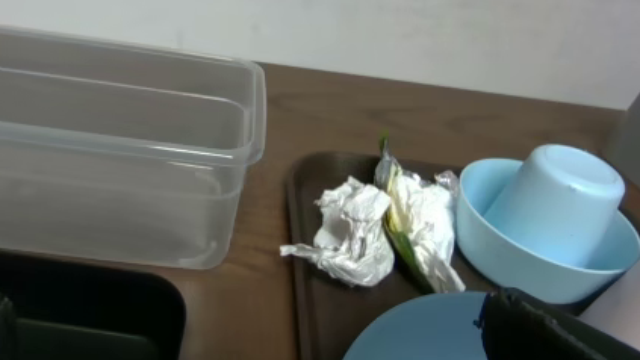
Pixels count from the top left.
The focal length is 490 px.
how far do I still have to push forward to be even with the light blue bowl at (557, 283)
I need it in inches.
The light blue bowl at (557, 283) is 6.5 in ahead.
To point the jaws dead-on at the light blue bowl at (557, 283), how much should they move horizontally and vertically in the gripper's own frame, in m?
To center the light blue bowl at (557, 283) on the tool axis, the gripper moves 0.195 m to the right and 0.142 m down.
